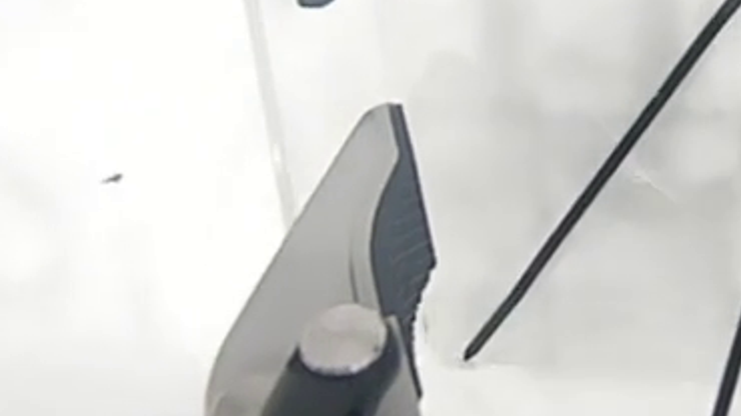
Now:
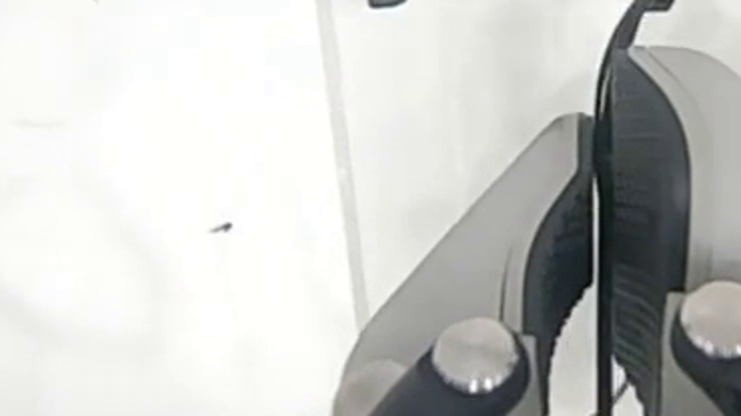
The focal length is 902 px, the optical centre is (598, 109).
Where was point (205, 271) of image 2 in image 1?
[99, 219]
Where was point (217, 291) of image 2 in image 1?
[112, 240]
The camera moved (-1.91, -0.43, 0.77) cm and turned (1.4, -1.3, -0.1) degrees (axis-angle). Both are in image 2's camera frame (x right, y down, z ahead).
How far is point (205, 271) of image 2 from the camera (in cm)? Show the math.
In image 1: (99, 219)
Lens distortion: small
Without the rotation = (99, 219) rotated by (-1.4, 1.3, 0.1) degrees = (124, 239)
Disparity in x = 124 − 205 = -81 px
Pixels from centre = 124 − 598 = -474 px
Depth = (focal length × move right − pixels from centre × move ahead) / disparity = (902 × (-1.91) − (-474) × 0.77) / (-81) = (-1722.82 − (-364.98)) / (-81) = -1357.84 / (-81) = 16.8 cm
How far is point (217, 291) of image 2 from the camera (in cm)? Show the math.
In image 1: (112, 240)
Lens distortion: small
Without the rotation = (112, 240) rotated by (-1.4, 1.3, 0.1) degrees = (136, 260)
Disparity in x = 136 − 217 = -81 px
Pixels from centre = 136 − 598 = -462 px
Depth = (focal length × move right − pixels from centre × move ahead) / disparity = (902 × (-1.91) − (-462) × 0.77) / (-81) = (-1722.82 − (-355.74)) / (-81) = -1367.08 / (-81) = 16.9 cm
